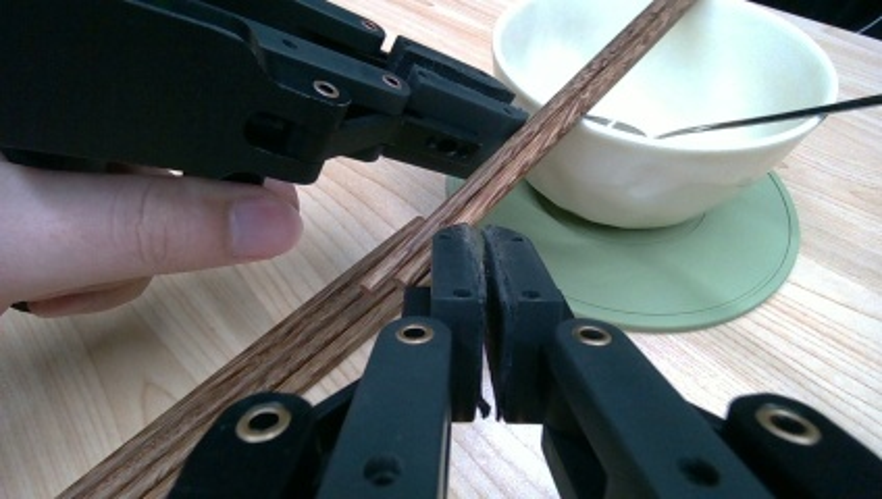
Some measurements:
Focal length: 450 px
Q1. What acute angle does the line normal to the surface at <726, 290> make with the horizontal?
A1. Roughly 87°.

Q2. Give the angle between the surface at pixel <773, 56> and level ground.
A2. Roughly 73°.

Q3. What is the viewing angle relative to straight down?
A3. Roughly 39°.

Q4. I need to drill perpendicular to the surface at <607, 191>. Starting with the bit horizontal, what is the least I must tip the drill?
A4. Roughly 17°.

